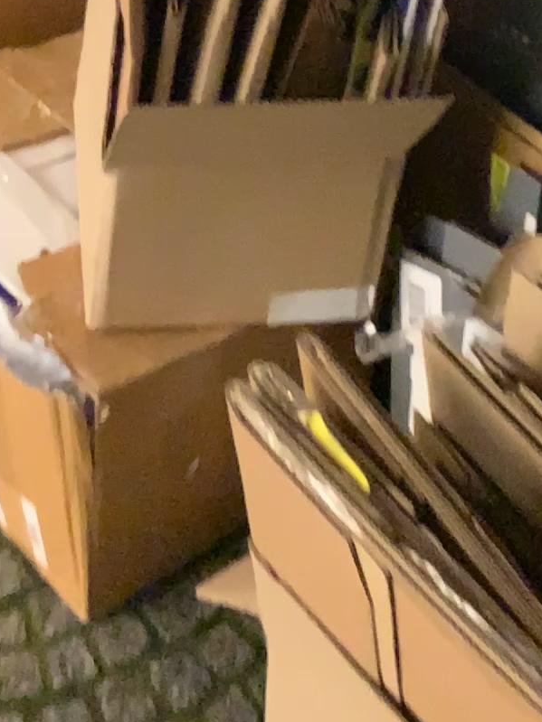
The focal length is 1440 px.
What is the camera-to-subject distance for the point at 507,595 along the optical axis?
100 centimetres

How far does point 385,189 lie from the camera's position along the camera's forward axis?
56.8 inches

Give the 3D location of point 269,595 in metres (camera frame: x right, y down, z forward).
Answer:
(0.00, 0.20, 1.29)

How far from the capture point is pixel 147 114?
1.22 metres

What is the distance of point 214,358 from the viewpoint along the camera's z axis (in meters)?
1.46

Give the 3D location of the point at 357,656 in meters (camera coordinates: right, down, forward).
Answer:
(0.07, 0.23, 1.16)

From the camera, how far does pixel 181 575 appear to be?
167 cm

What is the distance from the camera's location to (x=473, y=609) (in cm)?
98

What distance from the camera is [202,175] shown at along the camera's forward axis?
1.31 meters

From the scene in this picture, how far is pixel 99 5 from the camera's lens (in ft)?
4.44

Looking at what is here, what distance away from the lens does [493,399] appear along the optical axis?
1.18m
